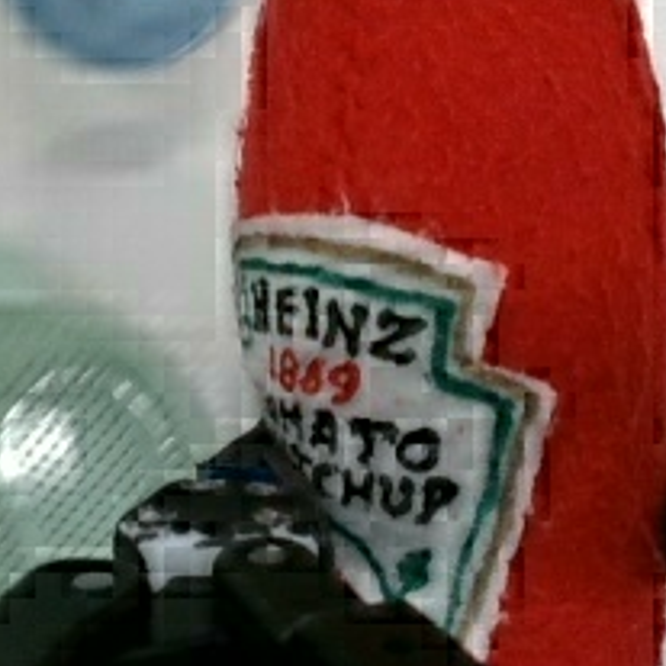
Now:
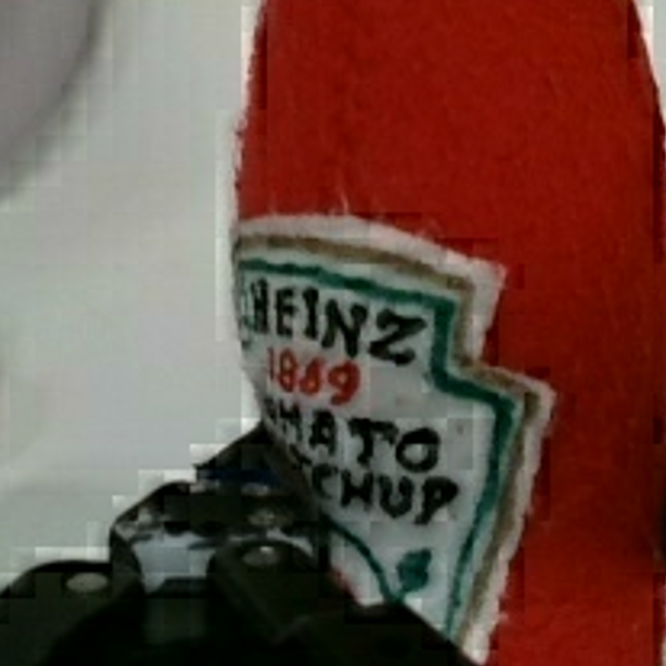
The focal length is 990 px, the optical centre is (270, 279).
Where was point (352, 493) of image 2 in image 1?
moved
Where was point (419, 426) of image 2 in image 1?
moved
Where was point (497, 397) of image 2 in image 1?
moved
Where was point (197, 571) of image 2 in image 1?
moved
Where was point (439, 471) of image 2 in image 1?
moved
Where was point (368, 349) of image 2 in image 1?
moved
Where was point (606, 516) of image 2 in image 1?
moved
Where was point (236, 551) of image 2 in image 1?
on the gripper
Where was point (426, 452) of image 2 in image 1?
moved
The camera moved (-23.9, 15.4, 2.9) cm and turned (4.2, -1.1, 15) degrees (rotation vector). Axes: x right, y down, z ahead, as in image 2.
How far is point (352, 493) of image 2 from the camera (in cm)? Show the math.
Match in image 1: it moved, so can't triangulate
Depth by eye ≈ 13.0 cm
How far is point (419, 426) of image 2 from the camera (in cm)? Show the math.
Match in image 1: it moved, so can't triangulate
Depth by eye ≈ 12.7 cm
